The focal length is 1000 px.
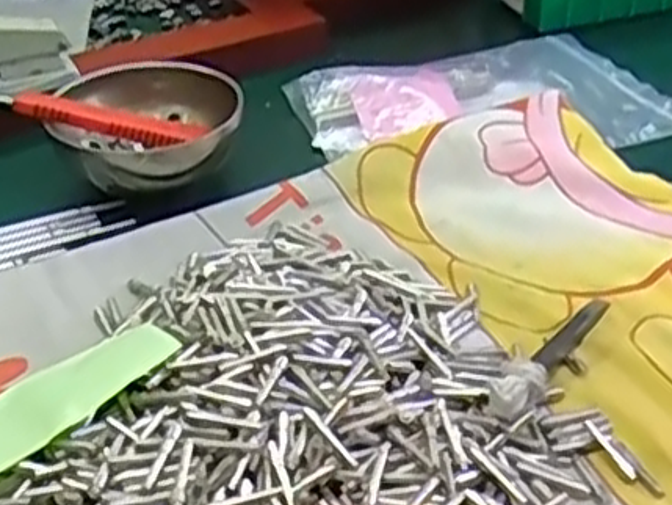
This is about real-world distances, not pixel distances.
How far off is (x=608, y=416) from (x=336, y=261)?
15.7cm

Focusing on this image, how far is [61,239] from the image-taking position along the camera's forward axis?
1.730ft

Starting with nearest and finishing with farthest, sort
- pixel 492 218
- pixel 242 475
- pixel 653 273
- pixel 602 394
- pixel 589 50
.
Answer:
1. pixel 242 475
2. pixel 602 394
3. pixel 653 273
4. pixel 492 218
5. pixel 589 50

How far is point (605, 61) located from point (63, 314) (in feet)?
1.364

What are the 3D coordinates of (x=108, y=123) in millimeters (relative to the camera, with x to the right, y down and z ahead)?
(-124, -71, 549)

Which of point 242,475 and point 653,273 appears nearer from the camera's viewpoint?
point 242,475

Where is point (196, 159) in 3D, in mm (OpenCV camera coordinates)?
(-75, -50, 538)

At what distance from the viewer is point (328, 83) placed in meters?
0.641

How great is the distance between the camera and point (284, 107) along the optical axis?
2.124 feet

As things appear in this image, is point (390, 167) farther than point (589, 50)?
No

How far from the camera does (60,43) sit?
0.614 metres

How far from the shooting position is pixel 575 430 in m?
0.400

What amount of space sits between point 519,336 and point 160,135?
0.234m

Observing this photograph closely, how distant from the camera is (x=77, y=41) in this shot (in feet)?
2.382

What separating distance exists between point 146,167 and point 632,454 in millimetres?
288

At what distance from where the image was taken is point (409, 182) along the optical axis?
21.87 inches

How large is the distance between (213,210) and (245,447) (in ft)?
0.655

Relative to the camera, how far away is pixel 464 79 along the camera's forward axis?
0.658 metres

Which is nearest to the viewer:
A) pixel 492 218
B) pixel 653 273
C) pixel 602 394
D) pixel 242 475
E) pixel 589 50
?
pixel 242 475

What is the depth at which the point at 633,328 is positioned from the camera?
459mm

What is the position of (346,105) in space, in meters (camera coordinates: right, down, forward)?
(0.007, -0.092, 0.629)

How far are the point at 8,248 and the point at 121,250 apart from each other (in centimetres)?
6.2

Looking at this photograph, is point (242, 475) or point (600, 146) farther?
point (600, 146)
